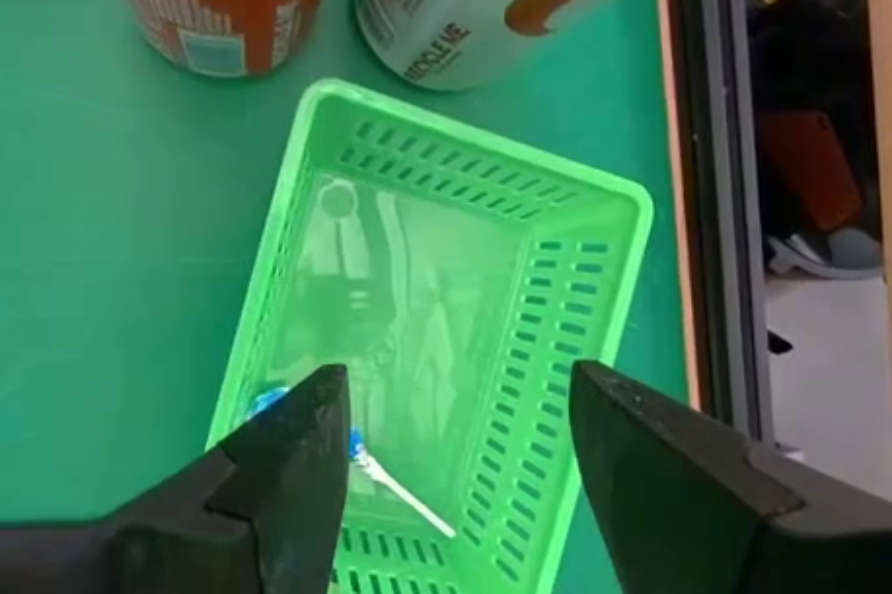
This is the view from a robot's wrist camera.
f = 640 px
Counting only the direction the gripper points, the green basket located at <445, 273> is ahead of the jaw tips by 13.3 centimetres.
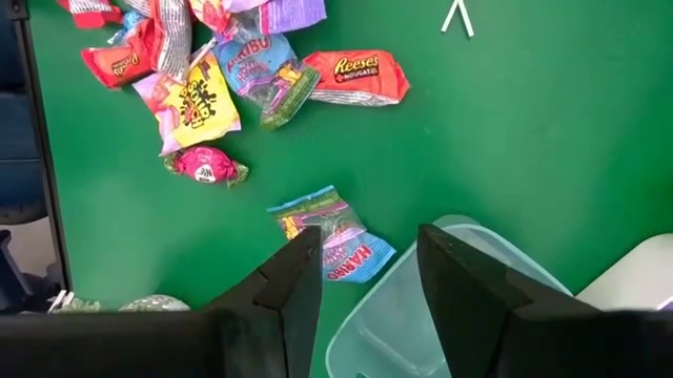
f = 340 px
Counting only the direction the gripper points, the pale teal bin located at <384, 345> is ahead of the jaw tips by 12.4 centimetres.
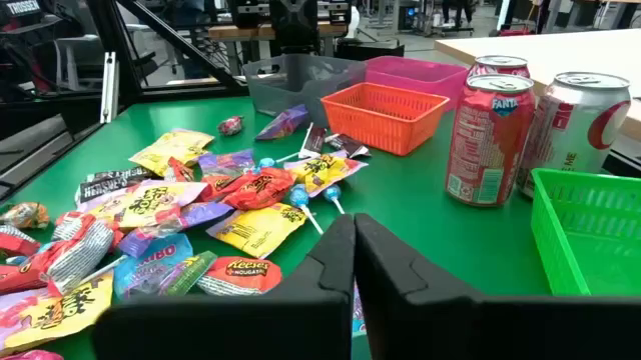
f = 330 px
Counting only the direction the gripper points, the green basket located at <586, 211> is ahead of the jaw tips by 16.2 centimetres.
